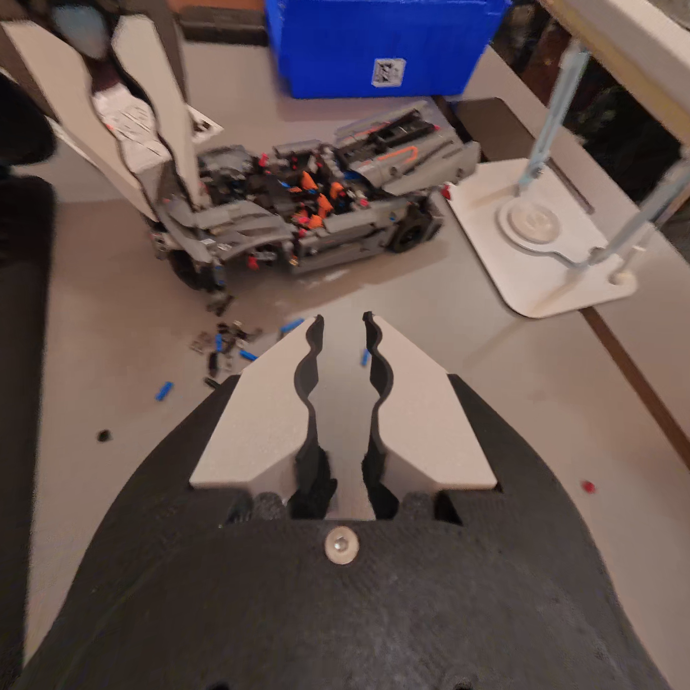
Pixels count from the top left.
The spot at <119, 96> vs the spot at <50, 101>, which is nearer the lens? The spot at <50, 101>.
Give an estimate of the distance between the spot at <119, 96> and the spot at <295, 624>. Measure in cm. 57.5 centimetres.
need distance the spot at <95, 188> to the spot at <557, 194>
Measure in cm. 55.2 centimetres.
